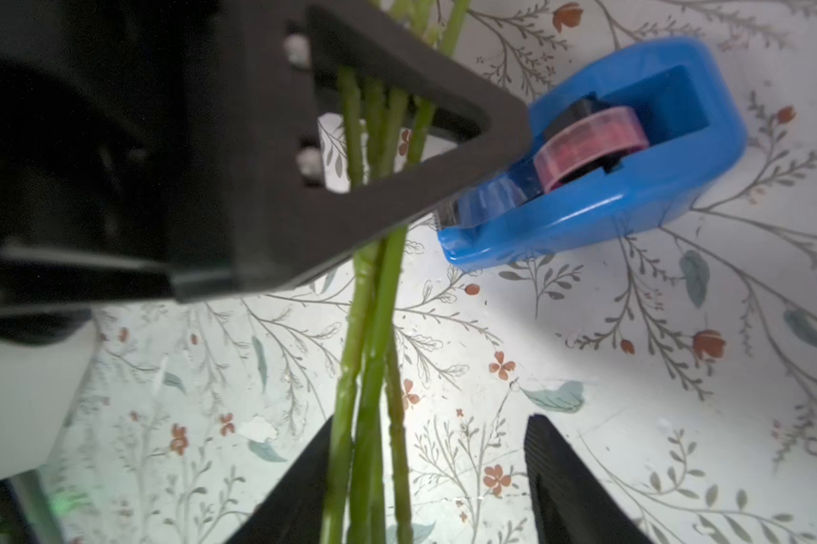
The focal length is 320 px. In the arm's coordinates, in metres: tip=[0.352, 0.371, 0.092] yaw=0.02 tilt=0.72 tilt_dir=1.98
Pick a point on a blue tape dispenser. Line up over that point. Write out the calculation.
Blue tape dispenser: pixel (517, 217)
Going straight down, the gripper lands at: (486, 387)
Offset right in the picture ≈ 0.022 m
Offset up in the picture ≈ 0.068 m
Picture right, in the arm's axes = (cos(yaw), sin(yaw)) = (cos(0.02), sin(0.02)) = (1.000, 0.020)
Picture up, in the arm's axes = (-sin(yaw), cos(yaw)) = (-0.020, 1.000)
Move = offset right × picture right + offset up × picture up = 0.022 × (1.000, 0.020) + 0.068 × (-0.020, 1.000) = (0.021, 0.068) m
New position = tip + move = (0.352, 0.371) + (0.021, 0.068) = (0.373, 0.439) m
Length of the move = √(0.021² + 0.068²) = 0.071 m
Lined up already (within 0.02 m)? 0.071 ≥ 0.02, so no
